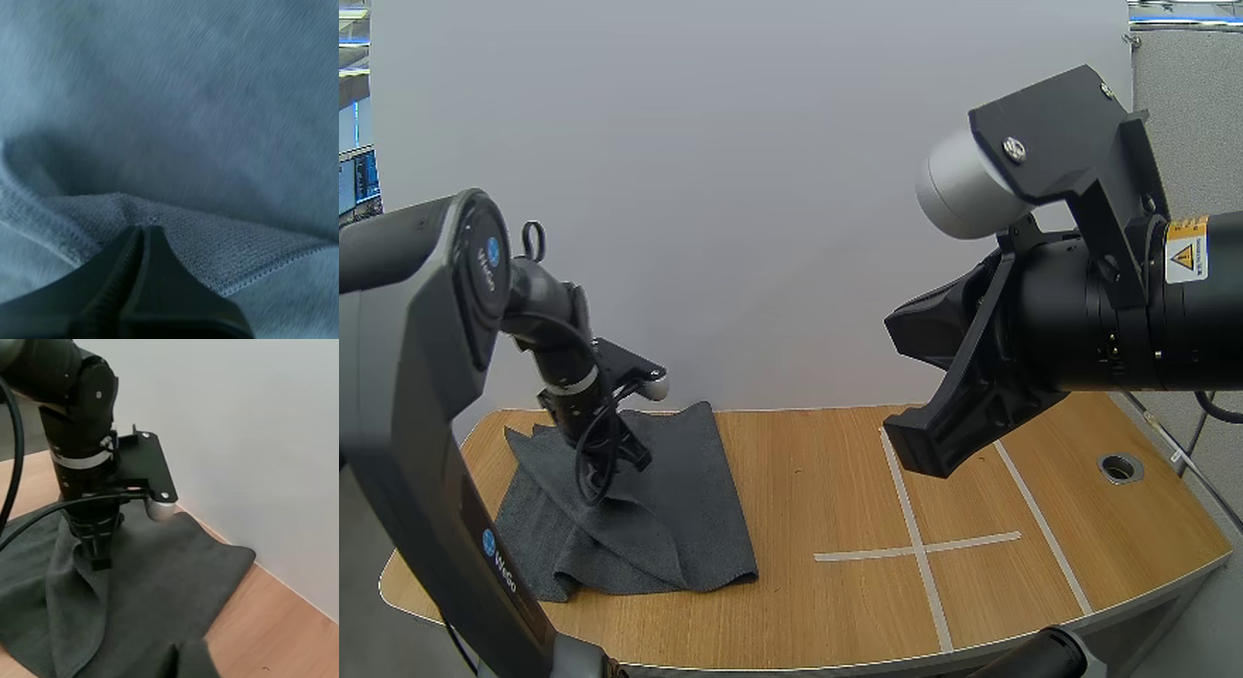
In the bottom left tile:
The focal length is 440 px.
- So is the towel near column 169, row 586 further from the camera than 60 inches, would you say? Return JSON.
- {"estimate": false}
- Could you tell me how far apart the spot at pixel column 306, row 493 and the towel near column 169, row 586 really are in inches? Return JSON.
- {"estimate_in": 8.7}
- depth from camera for the spot at pixel column 289, row 479
[inches] Return JSON.
- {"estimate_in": 23.0}
- For this image, determine the depth of the spot at pixel column 152, row 454. [inches] Return JSON.
- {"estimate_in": 18.9}
- The spot at pixel column 317, row 360 — depth in inches? Return JSON.
- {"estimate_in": 19.6}
- Is the spot at pixel column 221, row 653 out past 15 inches from the camera? Return JSON.
- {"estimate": true}
